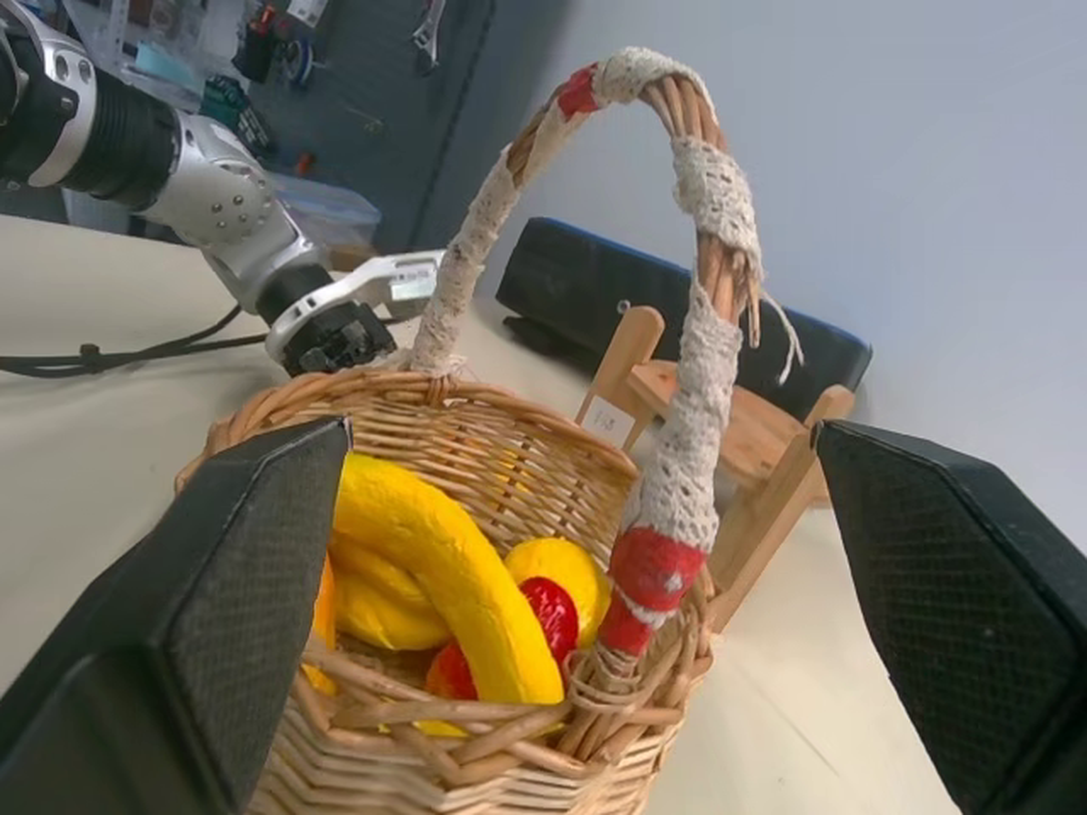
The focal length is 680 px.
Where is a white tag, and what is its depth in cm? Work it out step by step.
Pixel: (605, 420)
Edge pixels: (587, 410), (629, 433)
Size in pixels = √((629 − 587)² + (433 − 410)²) = 48 px
Physical size ≈ 3.8 cm
Distance = focal length × physical size / size in pixels = 680 × 3.8 / 48 = 53.8 cm
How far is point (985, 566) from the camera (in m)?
0.064
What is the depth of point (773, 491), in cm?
39.8
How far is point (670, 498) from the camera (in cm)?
15.9
